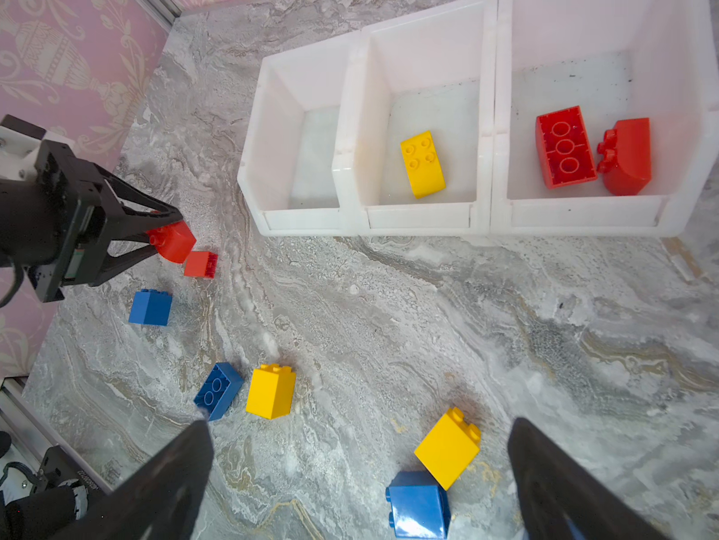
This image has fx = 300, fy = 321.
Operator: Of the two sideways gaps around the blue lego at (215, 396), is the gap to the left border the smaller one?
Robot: yes
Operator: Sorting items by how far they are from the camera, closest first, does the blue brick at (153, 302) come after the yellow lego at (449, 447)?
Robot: yes
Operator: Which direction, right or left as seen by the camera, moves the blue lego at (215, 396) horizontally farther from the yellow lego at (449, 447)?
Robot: left
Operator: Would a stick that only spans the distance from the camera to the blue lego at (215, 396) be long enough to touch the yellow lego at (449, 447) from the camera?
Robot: yes
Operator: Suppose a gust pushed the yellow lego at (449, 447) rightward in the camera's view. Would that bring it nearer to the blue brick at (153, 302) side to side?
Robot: no
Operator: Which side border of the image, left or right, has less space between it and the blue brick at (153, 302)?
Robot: left
